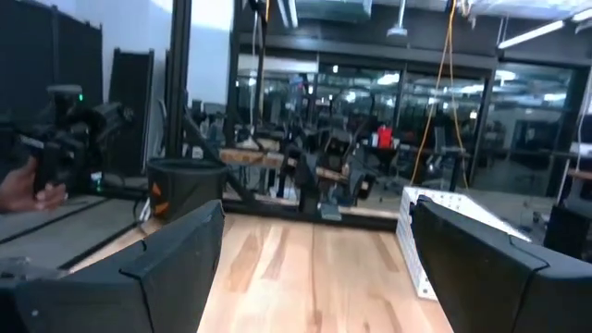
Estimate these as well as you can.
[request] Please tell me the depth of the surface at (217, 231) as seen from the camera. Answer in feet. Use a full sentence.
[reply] The surface at (217, 231) is at a depth of 0.3 ft.
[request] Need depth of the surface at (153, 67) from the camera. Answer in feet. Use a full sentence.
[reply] The surface at (153, 67) has a depth from the camera of 11.8 ft.
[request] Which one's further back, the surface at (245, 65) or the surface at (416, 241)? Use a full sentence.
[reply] For the surface at (245, 65) versus the surface at (416, 241), the deeper object is the surface at (245, 65).
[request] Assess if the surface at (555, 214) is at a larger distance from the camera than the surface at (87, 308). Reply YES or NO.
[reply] YES
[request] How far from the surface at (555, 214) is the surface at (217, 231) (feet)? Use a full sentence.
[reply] From the surface at (217, 231) to the surface at (555, 214) it is 12.4 ft.
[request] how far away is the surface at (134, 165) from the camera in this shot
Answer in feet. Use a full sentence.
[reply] The surface at (134, 165) sits 11.5 ft from the camera.
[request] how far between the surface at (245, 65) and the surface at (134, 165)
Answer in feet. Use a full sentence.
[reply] The surface at (134, 165) lies at a distance from the surface at (245, 65) of about 5.8 ft.
